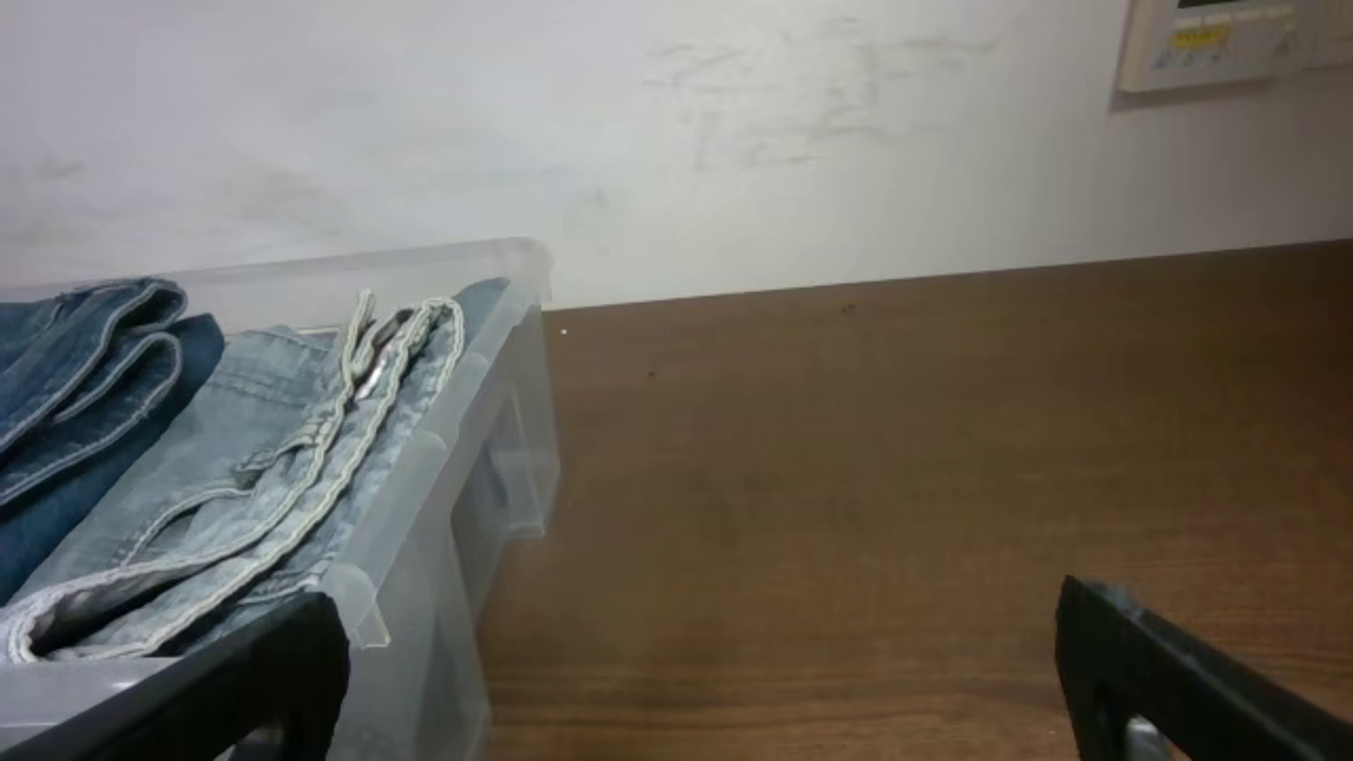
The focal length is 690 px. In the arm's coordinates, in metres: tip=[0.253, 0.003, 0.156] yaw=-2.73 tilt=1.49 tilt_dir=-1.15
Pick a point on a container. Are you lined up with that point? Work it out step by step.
Container: at (415, 525)
Where the gripper would land if lowered straight down: below the image
Offset right in the image ≈ -0.076 m
Offset up in the image ≈ 0.080 m
Image right, in the arm's axes = (cos(yaw), sin(yaw)) = (cos(-2.73), sin(-2.73)) = (-0.916, -0.400)
Image up, in the arm's axes = (-sin(yaw), cos(yaw)) = (0.400, -0.916)
Move = offset right * image right + offset up * image up = -0.076 * (-0.916, -0.400) + 0.080 * (0.400, -0.916) = (0.102, -0.043) m
New position = tip + move = (0.253, 0.003) + (0.102, -0.043) = (0.355, -0.040) m
Length of the move = sqrt(0.102^2 + (-0.043)^2) = 0.111 m
Lined up (within 0.02 m)? 0.111 >= 0.02, so no
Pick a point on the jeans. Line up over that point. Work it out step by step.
Jeans: at (39, 516)
Where the gripper would land if lowered straight down: below the image
Offset right in the image ≈ -0.260 m
Offset up in the image ≈ 0.140 m
Image right, in the arm's axes = (cos(yaw), sin(yaw)) = (cos(-2.73), sin(-2.73)) = (-0.916, -0.400)
Image up, in the arm's axes = (-sin(yaw), cos(yaw)) = (0.400, -0.916)
Move = offset right * image right + offset up * image up = -0.260 * (-0.916, -0.400) + 0.140 * (0.400, -0.916) = (0.294, -0.024) m
New position = tip + move = (0.253, 0.003) + (0.294, -0.024) = (0.547, -0.021) m
Length of the move = sqrt(0.294^2 + (-0.024)^2) = 0.295 m
Lined up before moving (within 0.02 m)? 0.295 >= 0.02, so no
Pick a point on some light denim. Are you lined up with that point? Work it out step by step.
Light denim: at (261, 497)
Where the gripper would land if lowered straight down: below the image
Offset right in the image ≈ -0.146 m
Offset up in the image ≈ 0.115 m
Image right, in the arm's axes = (cos(yaw), sin(yaw)) = (cos(-2.73), sin(-2.73)) = (-0.916, -0.400)
Image up, in the arm's axes = (-sin(yaw), cos(yaw)) = (0.400, -0.916)
Move = offset right * image right + offset up * image up = -0.146 * (-0.916, -0.400) + 0.115 * (0.400, -0.916) = (0.180, -0.047) m
New position = tip + move = (0.253, 0.003) + (0.180, -0.047) = (0.433, -0.044) m
Length of the move = sqrt(0.180^2 + (-0.047)^2) = 0.186 m
Lined up (within 0.02 m)? 0.186 >= 0.02, so no
